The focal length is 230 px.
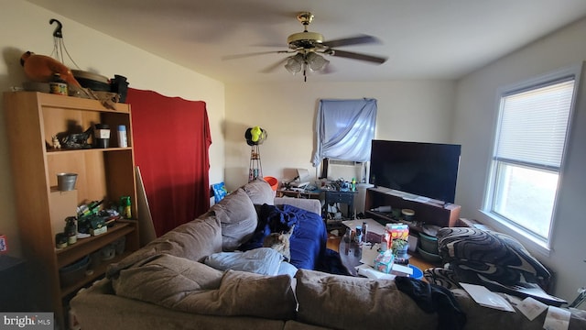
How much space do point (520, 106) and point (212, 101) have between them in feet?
12.9

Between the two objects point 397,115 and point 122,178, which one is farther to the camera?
point 397,115

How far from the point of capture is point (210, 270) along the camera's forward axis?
3.77 feet

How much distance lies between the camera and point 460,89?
337cm

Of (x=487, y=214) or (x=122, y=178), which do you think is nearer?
(x=122, y=178)

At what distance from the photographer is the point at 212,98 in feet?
12.5

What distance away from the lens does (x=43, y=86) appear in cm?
144

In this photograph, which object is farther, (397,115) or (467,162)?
(397,115)

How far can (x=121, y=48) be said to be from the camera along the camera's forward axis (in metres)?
2.21

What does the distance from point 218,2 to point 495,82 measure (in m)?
2.94

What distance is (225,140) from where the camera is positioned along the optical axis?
14.1 feet

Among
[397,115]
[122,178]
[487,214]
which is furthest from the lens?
[397,115]

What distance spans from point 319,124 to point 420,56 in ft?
5.81

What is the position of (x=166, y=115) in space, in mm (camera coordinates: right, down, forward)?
(-1516, -585, 2760)

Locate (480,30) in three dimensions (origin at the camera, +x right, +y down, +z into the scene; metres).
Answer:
(1.49, -1.06, 1.83)

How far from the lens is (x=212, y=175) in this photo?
3.99m

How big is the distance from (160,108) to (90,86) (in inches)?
37.6

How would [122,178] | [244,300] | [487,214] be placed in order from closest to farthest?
1. [244,300]
2. [122,178]
3. [487,214]

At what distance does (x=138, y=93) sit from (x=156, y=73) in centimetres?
40

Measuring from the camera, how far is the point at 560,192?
1734 millimetres

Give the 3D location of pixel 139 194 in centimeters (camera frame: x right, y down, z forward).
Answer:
(-155, 30, 233)

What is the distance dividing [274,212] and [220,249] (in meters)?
0.77

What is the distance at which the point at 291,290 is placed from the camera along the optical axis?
3.12 ft
